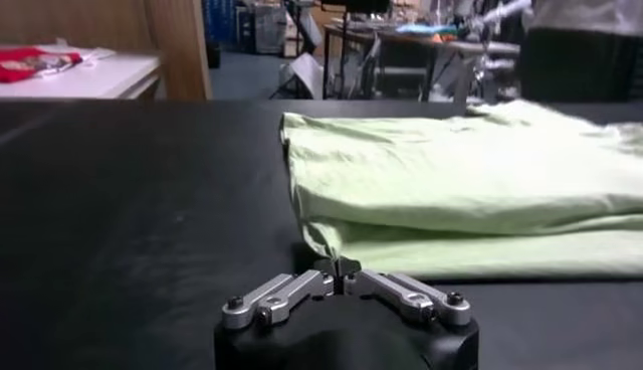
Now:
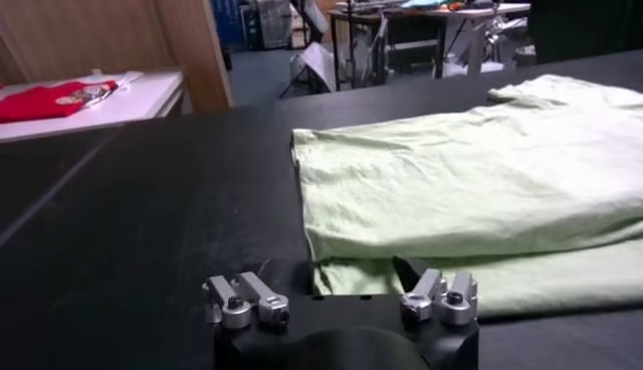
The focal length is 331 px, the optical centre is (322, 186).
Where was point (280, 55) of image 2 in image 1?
[271, 61]
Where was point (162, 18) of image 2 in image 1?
[147, 0]
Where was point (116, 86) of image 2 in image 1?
[79, 60]
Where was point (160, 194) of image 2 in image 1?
[93, 185]
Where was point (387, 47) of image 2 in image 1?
[376, 69]
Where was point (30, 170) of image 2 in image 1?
out of view
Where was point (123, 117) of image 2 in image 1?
[78, 93]
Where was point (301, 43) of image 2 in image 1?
[293, 53]
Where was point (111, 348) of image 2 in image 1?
out of view
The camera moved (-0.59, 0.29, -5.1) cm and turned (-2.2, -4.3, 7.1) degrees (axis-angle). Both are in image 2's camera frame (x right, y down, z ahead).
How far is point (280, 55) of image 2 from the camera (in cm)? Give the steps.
In image 1: (271, 61)
Lens distortion: small
Without the rotation = (271, 61) rotated by (2.2, 4.3, -7.1) degrees = (280, 53)
Disparity in y = 53 - 55 = -2 px, too small to triangulate
Depth ~ 543.8 cm
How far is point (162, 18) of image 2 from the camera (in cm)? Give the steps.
In image 1: (147, 0)
Lens distortion: small
Without the rotation = (147, 0) rotated by (2.2, 4.3, -7.1) degrees = (153, 12)
Disparity in x = 153 - 162 = -9 px, too small to triangulate
Depth ~ 120.9 cm
